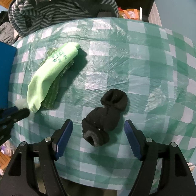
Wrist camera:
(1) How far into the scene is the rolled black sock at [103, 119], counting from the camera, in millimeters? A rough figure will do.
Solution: 124 mm
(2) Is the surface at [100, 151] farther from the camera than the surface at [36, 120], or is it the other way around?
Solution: the surface at [36, 120]
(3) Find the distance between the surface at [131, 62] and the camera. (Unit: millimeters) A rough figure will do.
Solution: 136 mm
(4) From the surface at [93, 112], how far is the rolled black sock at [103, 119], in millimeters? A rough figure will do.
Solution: 17 mm
